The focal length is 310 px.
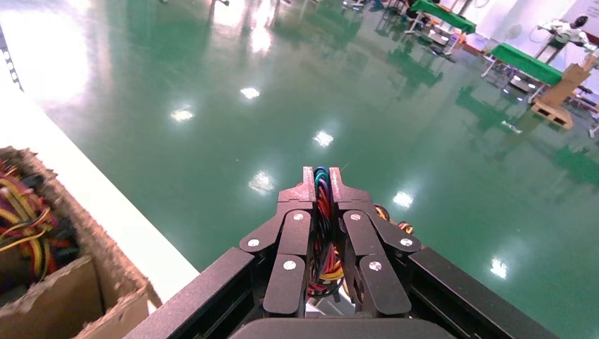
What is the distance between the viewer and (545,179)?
2954 mm

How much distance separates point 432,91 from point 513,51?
2225 millimetres

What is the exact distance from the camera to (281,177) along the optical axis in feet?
6.00

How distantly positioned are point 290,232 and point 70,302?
0.38 m

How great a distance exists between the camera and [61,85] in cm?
182.2

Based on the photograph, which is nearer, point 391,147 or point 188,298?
point 188,298

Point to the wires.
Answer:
(321, 219)

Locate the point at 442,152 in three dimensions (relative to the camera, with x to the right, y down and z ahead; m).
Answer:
(1.229, -0.175, 2.680)

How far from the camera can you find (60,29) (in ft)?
7.22

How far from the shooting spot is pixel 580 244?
236.0 cm

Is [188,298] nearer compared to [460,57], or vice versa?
[188,298]

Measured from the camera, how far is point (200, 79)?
229.2cm

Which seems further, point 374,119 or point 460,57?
point 460,57

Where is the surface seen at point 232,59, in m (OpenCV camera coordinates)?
(-0.597, -0.974, 2.641)

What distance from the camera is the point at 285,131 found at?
2.15 m

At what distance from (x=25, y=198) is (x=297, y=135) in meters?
1.89

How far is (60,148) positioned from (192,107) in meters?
1.39

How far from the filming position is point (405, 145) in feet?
8.41
